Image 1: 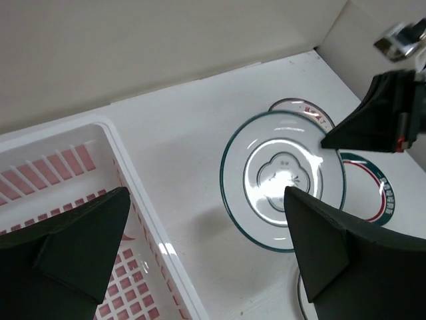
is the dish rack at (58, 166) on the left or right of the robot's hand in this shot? Left
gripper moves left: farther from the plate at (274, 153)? Yes
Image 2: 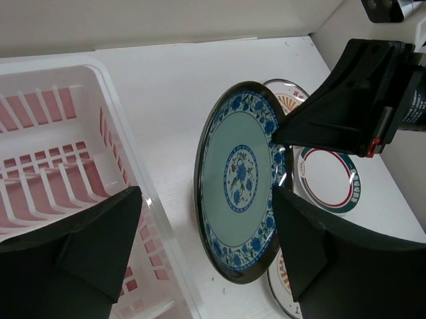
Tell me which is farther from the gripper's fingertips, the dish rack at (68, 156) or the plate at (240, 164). The dish rack
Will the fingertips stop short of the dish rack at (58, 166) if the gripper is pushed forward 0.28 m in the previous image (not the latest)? No
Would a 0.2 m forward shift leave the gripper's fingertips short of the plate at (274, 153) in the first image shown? No
